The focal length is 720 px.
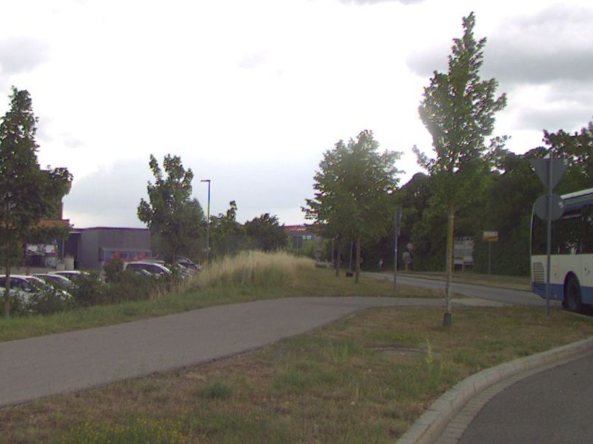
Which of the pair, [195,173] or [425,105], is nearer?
[425,105]

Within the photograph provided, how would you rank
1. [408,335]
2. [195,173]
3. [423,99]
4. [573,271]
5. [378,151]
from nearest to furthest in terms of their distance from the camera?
[408,335], [423,99], [573,271], [378,151], [195,173]

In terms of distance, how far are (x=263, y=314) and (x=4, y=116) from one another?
7967mm

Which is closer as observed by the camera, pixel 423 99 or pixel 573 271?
pixel 423 99

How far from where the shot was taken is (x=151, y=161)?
3184 centimetres

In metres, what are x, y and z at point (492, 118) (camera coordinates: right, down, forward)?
(3.39, -1.80, 14.12)

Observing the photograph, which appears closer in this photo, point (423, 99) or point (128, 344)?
point (128, 344)

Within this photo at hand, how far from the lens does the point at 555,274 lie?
70.5ft

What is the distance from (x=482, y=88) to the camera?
1306cm

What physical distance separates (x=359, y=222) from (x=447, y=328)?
16.6 m

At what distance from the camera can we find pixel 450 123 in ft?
42.6

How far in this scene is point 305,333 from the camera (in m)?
11.0

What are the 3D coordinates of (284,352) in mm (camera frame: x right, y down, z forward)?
(-171, 1570, 9187)

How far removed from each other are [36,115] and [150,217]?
1569 centimetres

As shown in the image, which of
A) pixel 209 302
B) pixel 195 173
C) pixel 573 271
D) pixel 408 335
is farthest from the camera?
pixel 195 173

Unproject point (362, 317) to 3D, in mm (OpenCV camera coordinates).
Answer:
(1182, 1748, 14300)

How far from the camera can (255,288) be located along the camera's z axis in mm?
21330

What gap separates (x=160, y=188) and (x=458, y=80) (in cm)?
2032

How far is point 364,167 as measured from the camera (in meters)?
29.6

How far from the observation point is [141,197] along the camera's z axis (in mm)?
32826

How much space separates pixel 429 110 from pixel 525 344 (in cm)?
417

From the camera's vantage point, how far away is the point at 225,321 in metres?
12.6

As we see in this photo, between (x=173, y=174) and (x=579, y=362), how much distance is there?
926 inches
